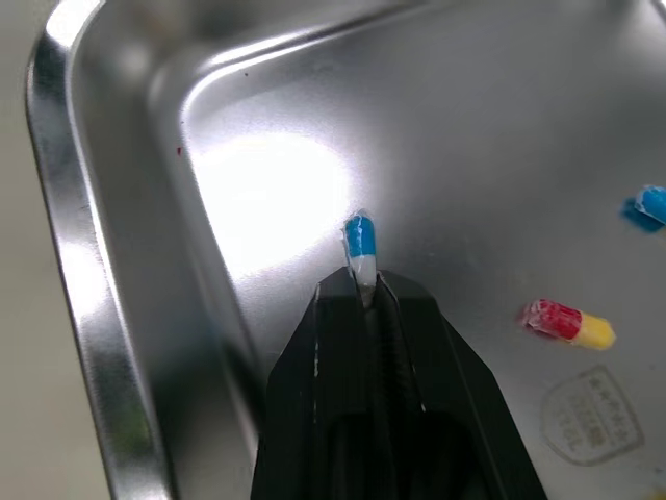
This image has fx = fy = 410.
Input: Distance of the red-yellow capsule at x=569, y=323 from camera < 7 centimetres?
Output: no
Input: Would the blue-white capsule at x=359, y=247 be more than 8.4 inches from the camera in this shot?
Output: no
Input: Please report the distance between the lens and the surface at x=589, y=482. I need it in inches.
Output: ~4 inches
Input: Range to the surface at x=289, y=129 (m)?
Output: ~0.12 metres
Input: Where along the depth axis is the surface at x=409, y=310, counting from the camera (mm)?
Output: ~77 millimetres
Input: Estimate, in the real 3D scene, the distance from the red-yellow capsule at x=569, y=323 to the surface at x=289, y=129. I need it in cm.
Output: ~9 centimetres
